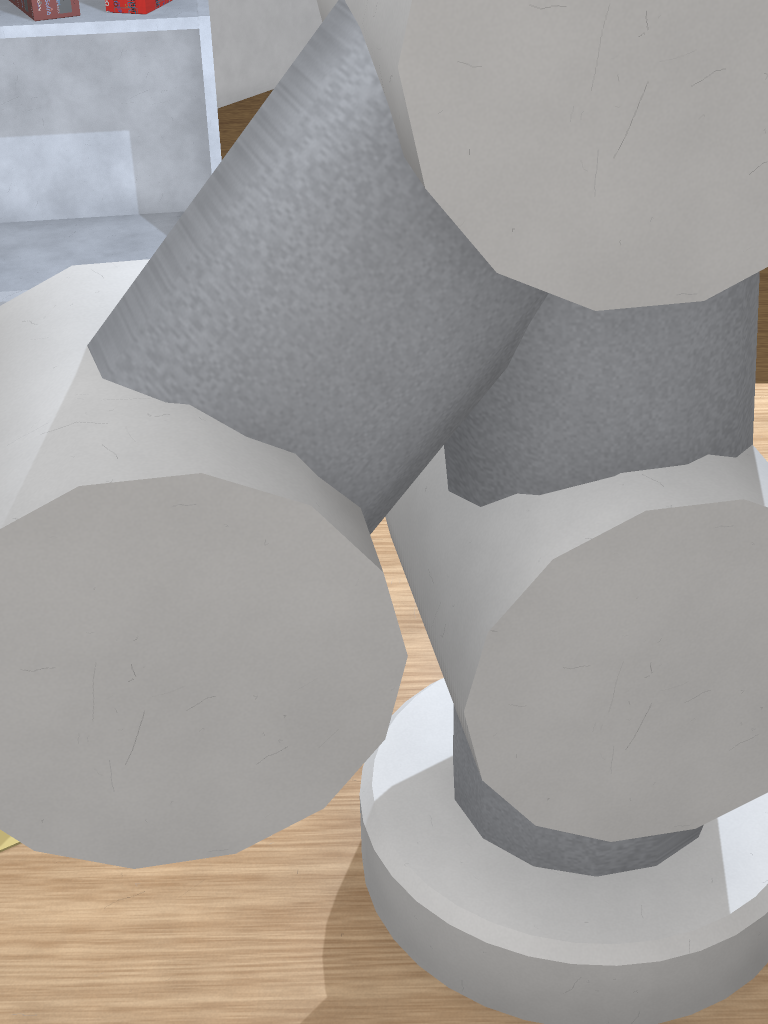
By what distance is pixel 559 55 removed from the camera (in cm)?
26.2

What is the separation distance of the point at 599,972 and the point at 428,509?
136 millimetres

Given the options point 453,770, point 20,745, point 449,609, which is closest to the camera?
point 20,745

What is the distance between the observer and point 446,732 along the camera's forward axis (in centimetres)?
46.4

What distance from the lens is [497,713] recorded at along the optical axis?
0.345 m

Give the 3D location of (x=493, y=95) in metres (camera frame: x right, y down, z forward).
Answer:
(0.021, -0.078, 0.264)

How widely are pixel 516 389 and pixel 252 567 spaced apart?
0.266ft

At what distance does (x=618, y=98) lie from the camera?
26.9cm

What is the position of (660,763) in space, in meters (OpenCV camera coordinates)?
(0.072, 0.065, 0.365)

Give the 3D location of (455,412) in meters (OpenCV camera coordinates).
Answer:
(0.016, -0.023, 0.324)

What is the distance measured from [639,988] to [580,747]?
0.085 metres

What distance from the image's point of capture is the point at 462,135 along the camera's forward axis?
0.267m

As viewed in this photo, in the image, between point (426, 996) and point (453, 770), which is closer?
point (426, 996)

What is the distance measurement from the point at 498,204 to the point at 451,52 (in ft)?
0.103

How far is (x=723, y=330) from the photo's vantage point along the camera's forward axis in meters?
0.328

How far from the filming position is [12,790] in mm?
310

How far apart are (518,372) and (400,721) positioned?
0.176m

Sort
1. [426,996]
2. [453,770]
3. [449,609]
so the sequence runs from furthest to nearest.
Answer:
[453,770] > [426,996] > [449,609]

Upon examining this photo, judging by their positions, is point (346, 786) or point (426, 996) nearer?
point (426, 996)

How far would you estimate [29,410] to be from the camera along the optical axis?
0.312m

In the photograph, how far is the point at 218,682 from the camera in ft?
1.004

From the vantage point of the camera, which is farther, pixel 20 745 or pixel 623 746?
pixel 623 746

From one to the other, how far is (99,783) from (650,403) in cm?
15.3
